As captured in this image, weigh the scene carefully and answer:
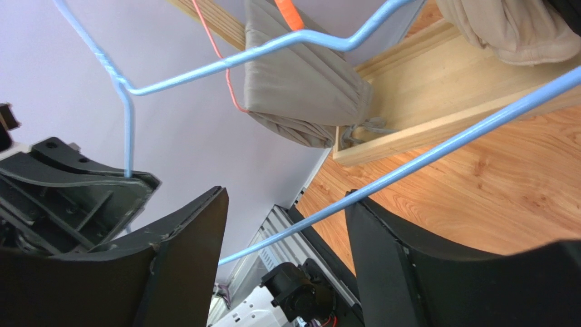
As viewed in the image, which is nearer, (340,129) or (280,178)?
(340,129)

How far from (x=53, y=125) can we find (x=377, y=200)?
62.9 cm

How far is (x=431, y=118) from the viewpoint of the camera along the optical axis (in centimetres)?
55.6

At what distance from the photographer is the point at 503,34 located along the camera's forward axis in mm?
332

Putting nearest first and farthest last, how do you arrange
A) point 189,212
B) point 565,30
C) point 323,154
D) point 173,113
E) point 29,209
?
point 189,212 → point 29,209 → point 565,30 → point 173,113 → point 323,154

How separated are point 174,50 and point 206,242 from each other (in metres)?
0.548

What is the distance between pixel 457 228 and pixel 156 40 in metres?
0.619

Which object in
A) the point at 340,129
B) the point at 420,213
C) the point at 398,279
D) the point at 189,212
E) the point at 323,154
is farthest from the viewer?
the point at 323,154

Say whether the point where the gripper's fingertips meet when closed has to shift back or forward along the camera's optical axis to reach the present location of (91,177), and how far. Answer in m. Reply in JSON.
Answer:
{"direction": "forward", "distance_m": 0.070}

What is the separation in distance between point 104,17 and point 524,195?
2.360ft

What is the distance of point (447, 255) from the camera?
2.55 inches

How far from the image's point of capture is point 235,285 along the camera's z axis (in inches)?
32.62

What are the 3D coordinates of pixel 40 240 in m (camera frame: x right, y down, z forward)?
(-0.194, 0.061, 0.228)

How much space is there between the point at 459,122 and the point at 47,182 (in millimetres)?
531

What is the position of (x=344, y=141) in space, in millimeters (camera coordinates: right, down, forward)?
(127, -45, 643)

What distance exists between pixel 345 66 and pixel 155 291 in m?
0.561

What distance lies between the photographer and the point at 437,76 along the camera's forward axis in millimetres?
580

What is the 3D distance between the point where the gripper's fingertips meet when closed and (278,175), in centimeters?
64.6

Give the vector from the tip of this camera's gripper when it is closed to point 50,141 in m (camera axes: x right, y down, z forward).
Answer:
(-0.201, -0.035, 0.098)

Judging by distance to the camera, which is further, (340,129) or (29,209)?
(340,129)

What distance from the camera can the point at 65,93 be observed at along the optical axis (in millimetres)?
519

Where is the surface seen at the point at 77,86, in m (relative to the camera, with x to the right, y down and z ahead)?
(-0.377, -0.137, 0.522)

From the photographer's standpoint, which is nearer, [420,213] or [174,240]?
[174,240]

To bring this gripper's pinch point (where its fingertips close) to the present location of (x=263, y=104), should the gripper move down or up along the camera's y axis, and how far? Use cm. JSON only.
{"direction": "up", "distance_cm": 10.8}

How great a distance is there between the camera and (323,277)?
60.5 centimetres

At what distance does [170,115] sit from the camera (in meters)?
0.613

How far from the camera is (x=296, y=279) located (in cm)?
49.8
